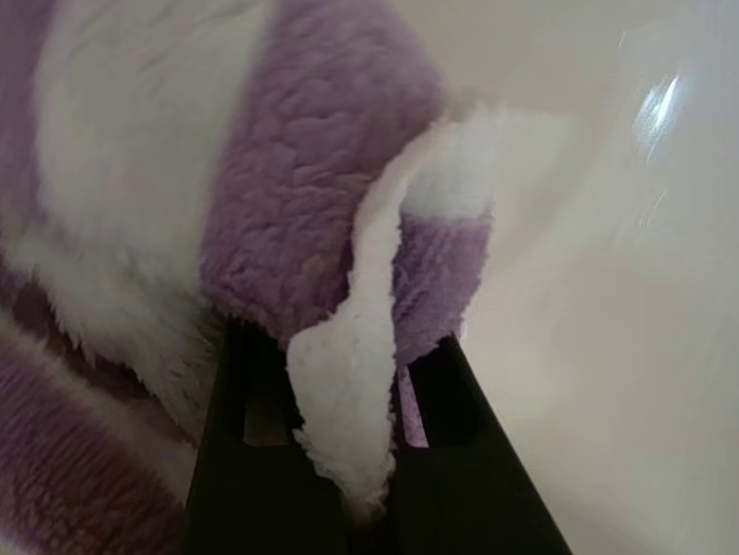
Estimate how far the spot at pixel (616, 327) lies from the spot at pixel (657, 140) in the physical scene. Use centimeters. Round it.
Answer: ~6 cm
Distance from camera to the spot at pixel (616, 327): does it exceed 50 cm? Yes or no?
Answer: no
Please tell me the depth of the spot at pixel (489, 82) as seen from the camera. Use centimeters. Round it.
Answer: ~22 cm
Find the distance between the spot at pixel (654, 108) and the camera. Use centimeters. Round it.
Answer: ~21 cm
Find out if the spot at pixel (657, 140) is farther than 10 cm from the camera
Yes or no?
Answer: yes
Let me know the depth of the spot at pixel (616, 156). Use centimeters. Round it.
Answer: ~22 cm
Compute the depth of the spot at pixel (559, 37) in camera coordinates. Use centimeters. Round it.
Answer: ~21 cm
